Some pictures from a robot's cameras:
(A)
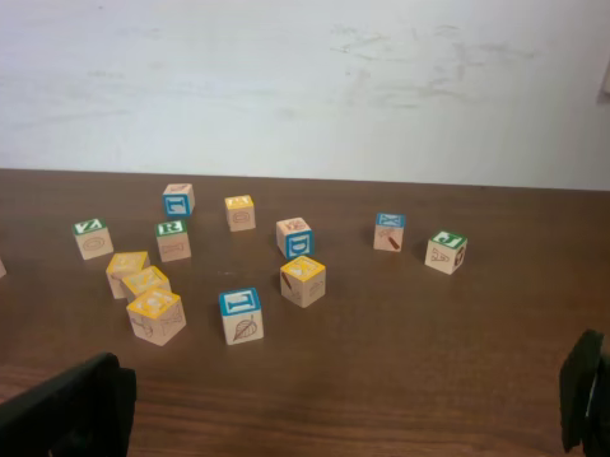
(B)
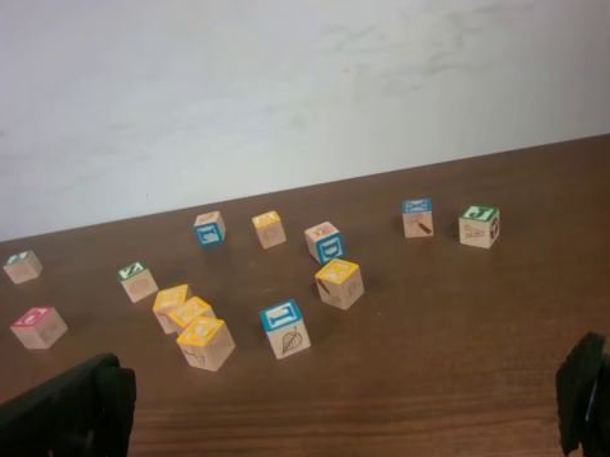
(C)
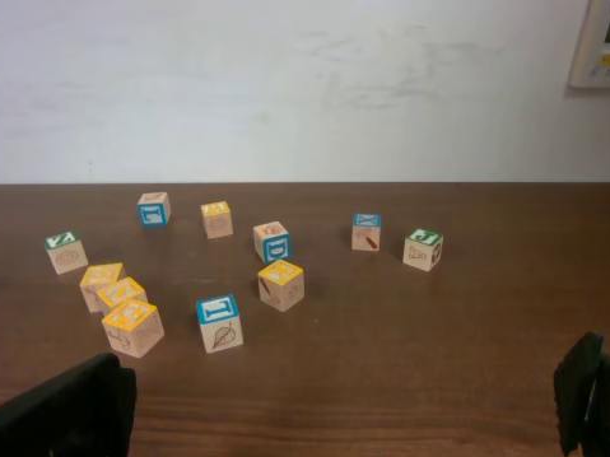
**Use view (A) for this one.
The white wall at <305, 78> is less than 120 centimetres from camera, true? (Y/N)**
Y.

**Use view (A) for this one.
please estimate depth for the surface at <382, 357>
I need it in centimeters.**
About 32.0 centimetres.

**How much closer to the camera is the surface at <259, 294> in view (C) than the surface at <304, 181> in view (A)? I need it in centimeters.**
22.8 centimetres.

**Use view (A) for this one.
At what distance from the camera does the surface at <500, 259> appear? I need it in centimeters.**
About 43.6 centimetres.

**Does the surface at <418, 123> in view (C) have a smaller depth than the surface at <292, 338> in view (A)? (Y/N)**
N.

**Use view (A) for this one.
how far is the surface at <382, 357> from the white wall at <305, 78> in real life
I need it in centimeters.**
About 39.2 centimetres.

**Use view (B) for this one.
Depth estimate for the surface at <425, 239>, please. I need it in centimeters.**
About 43.7 centimetres.

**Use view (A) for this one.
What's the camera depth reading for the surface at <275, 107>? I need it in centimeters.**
About 58.4 centimetres.

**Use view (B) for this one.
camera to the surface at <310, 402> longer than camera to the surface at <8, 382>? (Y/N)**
N.

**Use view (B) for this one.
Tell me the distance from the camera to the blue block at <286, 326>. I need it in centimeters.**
About 32.9 centimetres.

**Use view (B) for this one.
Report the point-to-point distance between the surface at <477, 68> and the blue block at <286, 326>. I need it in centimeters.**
About 42.6 centimetres.

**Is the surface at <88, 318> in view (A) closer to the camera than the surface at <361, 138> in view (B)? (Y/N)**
Y.

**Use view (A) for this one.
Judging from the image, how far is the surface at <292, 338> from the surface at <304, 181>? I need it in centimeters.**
About 32.6 centimetres.

